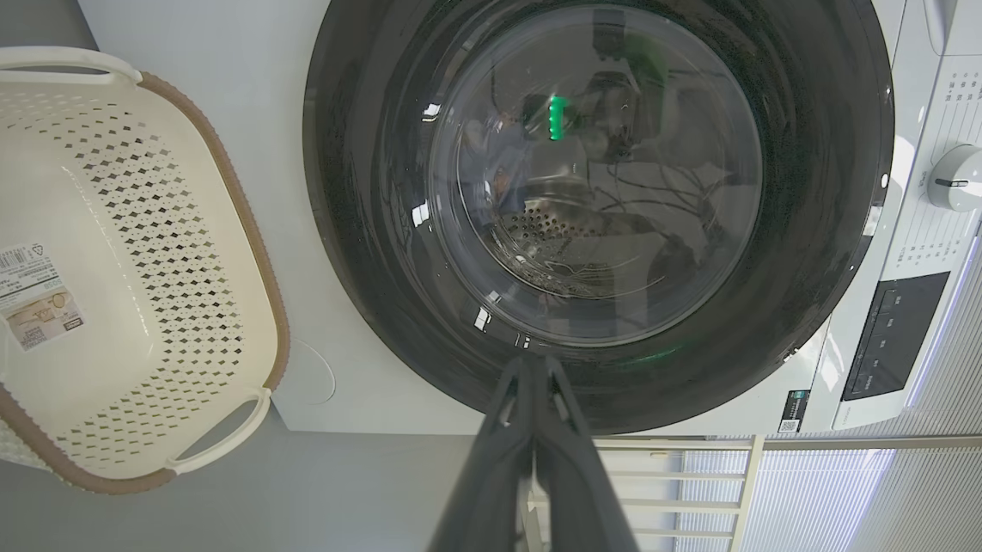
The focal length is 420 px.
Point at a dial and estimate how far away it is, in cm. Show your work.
Pixel: (962, 175)
Opposite edges: (957, 210), (971, 145)
Size in pixels = √((971 - 957)² + (210 - 145)²) = 66 px
Physical size ≈ 4.8 cm
Depth = focal length × physical size / size in pixels = 420 × 4.8 / 66 = 30.5 cm
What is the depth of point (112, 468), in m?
0.280
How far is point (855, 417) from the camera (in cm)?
44.2
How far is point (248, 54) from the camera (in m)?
0.320
